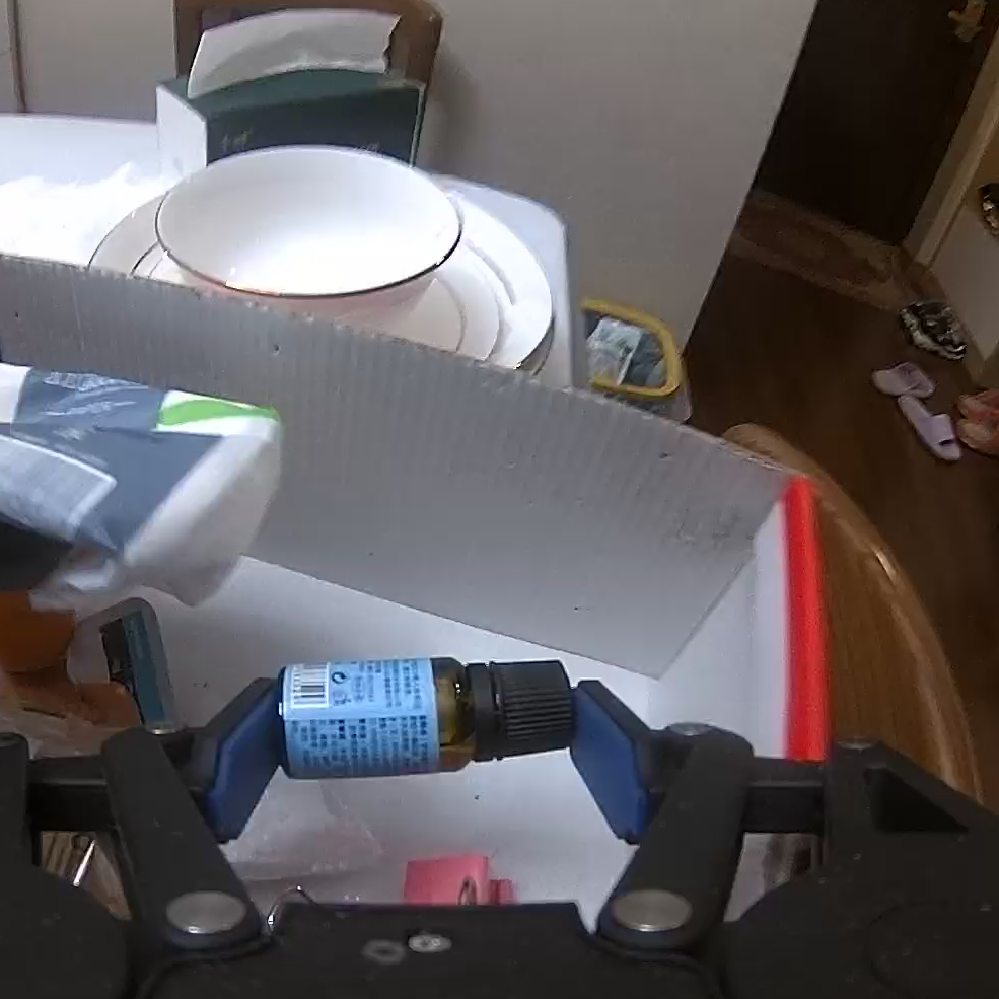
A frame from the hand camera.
Q1. If something struck the box at pixel (309, 106) on its right as seen in the photo, would the box at pixel (309, 106) move toward the middle or the edge of the frame?
A1. the edge

Q2. Imagine wiping the image blank with a sideways stroke beginning at the left border. Does the box at pixel (309, 106) vanish ahead of the centre point?
A2. yes

